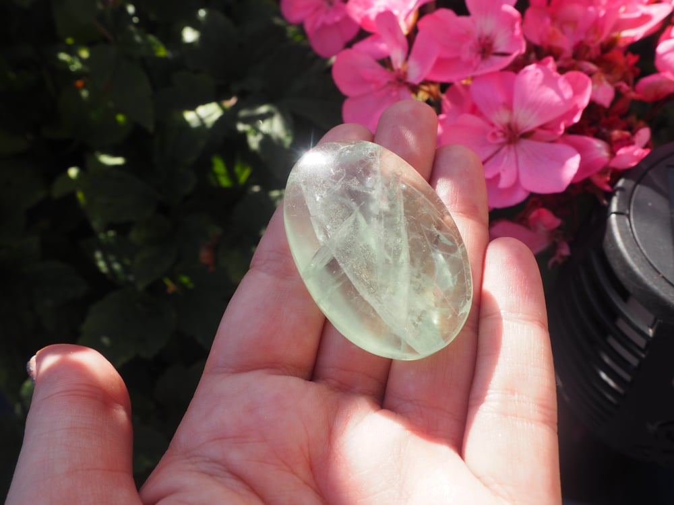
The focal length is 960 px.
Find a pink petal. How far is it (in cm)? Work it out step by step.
Position in the image: (543, 97)
Edges: (513, 107), (590, 82)
Size in the image = √((590 - 513)² + (107 - 82)²) = 81 px
Actual size ≈ 2.2 cm
Distance = focal length × actual size / size in the image = 960 × 2.2 / 81 = 26.1 cm
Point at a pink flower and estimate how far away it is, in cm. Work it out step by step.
Position in the image: (522, 130)
Edges: (491, 206), (550, 62)
Size in the image = √((550 - 491)² + (206 - 62)²) = 156 px
Actual size ≈ 4.3 cm
Distance = focal length × actual size / size in the image = 960 × 4.3 / 156 = 26.5 cm
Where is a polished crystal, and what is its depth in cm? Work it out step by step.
Position in the image: (377, 248)
Edges: (314, 147), (437, 349)
Size in the image = √((437 - 314)² + (349 - 147)²) = 237 px
Actual size ≈ 6.3 cm
Distance = focal length × actual size / size in the image = 960 × 6.3 / 237 = 25.5 cm
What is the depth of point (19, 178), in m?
0.34
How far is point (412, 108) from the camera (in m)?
0.28
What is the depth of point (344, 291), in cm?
25.4
